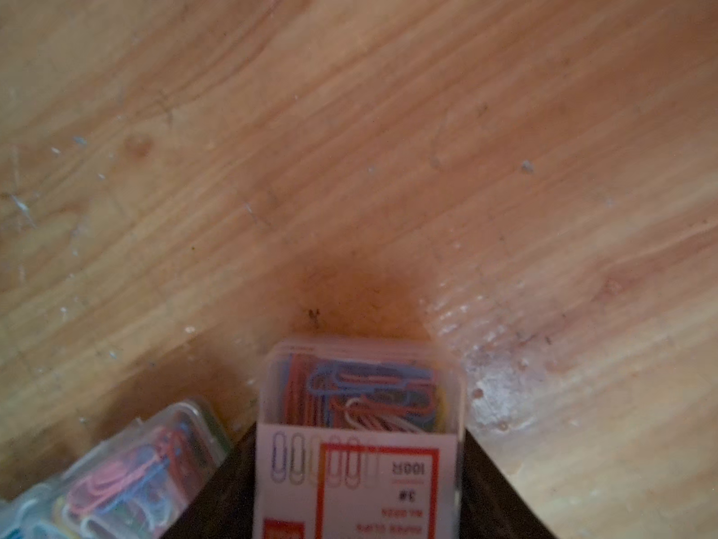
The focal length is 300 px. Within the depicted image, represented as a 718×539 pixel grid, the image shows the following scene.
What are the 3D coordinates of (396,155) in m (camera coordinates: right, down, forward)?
(0.012, -0.034, 0.096)

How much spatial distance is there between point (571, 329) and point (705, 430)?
5.2 centimetres

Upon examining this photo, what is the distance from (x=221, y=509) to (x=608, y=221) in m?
0.127

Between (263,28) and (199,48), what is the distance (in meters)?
0.022

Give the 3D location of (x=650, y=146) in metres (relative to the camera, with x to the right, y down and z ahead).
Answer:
(0.089, -0.035, 0.092)

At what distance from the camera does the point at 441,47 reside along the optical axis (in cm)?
9.2

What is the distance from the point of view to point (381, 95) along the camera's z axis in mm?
95

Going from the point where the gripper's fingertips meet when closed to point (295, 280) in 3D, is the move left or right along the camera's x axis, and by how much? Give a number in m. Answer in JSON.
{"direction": "left", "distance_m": 0.022}

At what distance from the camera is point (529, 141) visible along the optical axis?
0.093 metres

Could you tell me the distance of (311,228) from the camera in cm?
9.9

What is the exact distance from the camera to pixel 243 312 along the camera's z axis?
103 mm

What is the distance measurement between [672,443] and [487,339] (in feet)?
0.220

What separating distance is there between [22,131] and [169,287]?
71 mm

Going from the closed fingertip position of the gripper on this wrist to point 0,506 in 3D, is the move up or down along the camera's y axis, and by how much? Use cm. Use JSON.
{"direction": "down", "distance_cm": 3.1}

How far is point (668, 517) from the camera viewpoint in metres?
0.101

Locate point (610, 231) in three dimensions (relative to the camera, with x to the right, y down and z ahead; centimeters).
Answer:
(7.9, -1.1, 9.4)

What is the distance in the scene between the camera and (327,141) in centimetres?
9.7

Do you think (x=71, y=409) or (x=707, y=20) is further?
(x=71, y=409)

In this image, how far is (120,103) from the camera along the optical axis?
9.9 cm

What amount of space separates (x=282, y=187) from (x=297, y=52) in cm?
4.0

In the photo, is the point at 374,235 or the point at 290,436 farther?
the point at 374,235

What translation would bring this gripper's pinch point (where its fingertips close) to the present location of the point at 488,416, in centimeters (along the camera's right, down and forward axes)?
(4.3, -0.3, 0.5)

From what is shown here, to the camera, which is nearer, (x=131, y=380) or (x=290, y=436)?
(x=290, y=436)

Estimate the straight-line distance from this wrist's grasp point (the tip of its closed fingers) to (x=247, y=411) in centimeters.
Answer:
4.1

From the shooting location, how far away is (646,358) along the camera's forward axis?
3.81 inches
